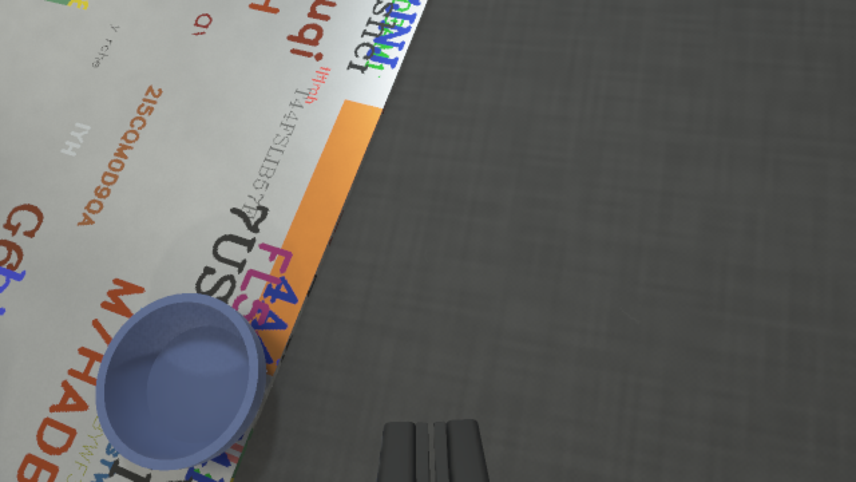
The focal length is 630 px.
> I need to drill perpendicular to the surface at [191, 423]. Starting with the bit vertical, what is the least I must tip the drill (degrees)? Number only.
0
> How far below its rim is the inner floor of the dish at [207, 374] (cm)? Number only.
1.6
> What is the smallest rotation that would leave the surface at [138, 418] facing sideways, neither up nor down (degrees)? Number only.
29
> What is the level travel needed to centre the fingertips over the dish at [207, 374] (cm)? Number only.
9.6
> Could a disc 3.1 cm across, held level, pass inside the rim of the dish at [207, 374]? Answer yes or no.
yes
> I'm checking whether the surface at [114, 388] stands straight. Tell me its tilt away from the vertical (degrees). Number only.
7
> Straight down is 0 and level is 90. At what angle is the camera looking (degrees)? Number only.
21
